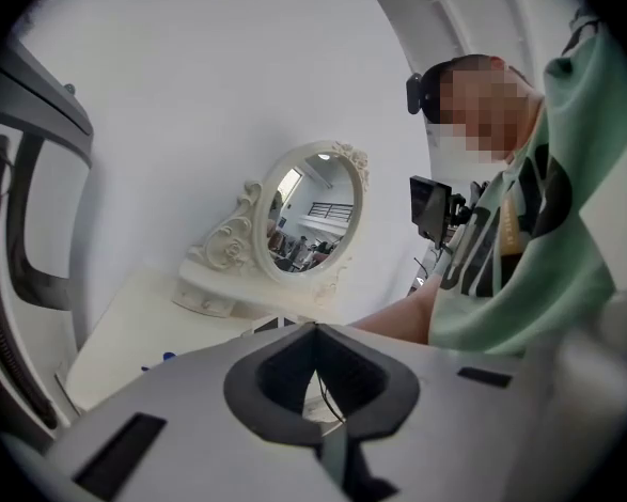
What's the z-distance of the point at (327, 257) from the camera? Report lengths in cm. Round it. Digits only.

83

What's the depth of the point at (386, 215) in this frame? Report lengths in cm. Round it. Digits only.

99

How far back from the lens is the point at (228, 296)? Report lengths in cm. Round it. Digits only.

41

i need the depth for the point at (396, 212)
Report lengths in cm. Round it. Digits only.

108

